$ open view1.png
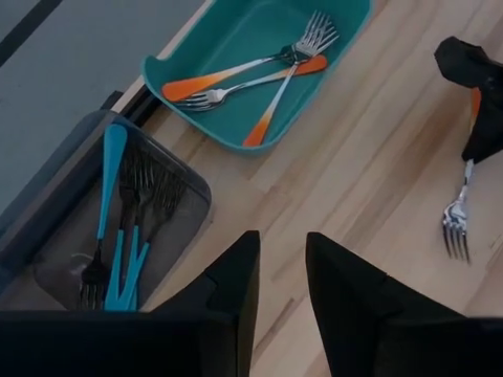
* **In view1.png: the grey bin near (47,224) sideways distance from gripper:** Left 22.2 cm
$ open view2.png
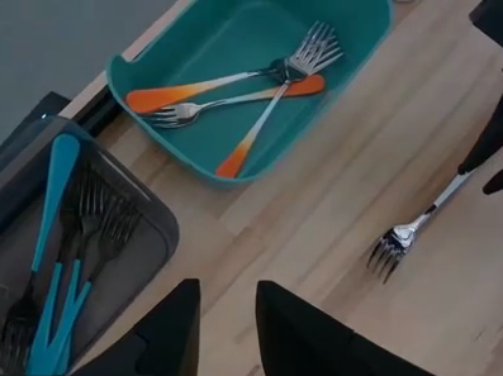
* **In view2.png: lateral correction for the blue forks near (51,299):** Left
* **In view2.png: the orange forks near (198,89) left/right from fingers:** Left 1.1 cm
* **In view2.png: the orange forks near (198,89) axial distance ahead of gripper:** 26.7 cm
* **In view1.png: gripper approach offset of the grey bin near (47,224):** 20.9 cm
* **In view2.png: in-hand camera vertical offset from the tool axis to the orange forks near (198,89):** Up 5.1 cm
